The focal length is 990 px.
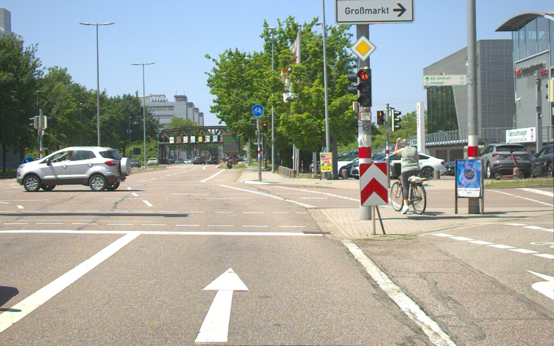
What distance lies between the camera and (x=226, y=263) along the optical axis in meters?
13.6

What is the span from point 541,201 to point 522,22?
53.8m

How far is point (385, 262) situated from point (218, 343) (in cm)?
613

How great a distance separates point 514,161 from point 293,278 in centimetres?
3206

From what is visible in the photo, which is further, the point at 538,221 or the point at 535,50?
the point at 535,50

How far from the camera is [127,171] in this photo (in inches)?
1416

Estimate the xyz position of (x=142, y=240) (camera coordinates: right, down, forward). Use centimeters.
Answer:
(-223, 118, 1661)

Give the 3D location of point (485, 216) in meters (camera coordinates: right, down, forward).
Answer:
(4.75, 1.05, 22.38)

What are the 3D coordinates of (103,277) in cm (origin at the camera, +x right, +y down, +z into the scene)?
(-207, 129, 1188)

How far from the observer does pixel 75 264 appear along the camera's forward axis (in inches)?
518

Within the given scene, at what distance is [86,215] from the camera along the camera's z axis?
72.7 feet

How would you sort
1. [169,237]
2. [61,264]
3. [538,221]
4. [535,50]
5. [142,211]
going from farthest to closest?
[535,50] → [142,211] → [538,221] → [169,237] → [61,264]

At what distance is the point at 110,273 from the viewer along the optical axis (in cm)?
1223

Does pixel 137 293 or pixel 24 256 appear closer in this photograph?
pixel 137 293

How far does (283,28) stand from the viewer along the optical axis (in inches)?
2735

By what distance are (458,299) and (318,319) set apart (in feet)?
6.84

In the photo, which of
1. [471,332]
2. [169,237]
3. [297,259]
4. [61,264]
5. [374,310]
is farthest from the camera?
[169,237]

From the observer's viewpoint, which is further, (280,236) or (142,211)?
(142,211)

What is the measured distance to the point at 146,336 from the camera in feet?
27.1

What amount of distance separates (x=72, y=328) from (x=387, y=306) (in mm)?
3258

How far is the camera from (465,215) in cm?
2240

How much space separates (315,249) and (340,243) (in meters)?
1.15

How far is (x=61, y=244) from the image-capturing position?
51.8ft
